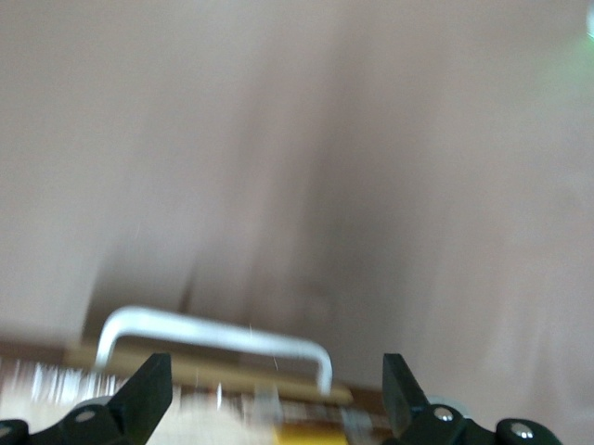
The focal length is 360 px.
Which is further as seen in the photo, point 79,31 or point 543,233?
point 543,233

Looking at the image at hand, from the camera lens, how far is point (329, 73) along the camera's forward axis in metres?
0.445

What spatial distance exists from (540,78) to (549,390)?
0.443 meters

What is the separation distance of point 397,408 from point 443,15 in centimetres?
52.4

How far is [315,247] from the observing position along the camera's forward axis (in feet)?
1.423

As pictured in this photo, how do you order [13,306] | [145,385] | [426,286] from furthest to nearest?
[426,286], [13,306], [145,385]

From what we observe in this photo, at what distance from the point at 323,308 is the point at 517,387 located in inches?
11.83

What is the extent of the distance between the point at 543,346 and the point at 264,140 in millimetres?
473

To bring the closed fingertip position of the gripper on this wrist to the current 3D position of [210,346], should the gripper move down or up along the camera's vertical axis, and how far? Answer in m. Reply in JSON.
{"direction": "down", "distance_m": 0.073}

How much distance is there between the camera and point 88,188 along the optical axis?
0.382m

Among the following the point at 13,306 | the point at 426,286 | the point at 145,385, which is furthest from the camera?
the point at 426,286

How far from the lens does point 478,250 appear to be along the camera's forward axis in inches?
19.00

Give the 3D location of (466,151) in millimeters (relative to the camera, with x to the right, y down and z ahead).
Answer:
(225, -101, 483)

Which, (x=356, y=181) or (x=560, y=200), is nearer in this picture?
(x=356, y=181)

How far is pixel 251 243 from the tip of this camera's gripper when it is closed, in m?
0.261

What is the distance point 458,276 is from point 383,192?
5.99 inches

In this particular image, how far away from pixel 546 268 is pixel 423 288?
0.195m

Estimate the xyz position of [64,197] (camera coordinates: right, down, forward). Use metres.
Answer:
(-0.249, -0.030, 0.377)

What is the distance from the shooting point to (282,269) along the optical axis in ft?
1.393

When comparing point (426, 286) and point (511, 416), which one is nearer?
point (426, 286)

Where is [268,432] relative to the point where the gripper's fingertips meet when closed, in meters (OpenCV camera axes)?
(-0.017, 0.119, 0.150)

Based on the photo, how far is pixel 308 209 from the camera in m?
0.433

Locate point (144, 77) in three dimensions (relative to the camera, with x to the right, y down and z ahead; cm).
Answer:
(-17.3, -16.6, 39.7)

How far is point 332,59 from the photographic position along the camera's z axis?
446 mm

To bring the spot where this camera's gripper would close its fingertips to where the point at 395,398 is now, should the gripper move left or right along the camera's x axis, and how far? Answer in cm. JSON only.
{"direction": "right", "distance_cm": 4.4}

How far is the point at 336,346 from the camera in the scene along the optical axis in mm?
435

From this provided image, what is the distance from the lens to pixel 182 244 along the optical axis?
401 mm
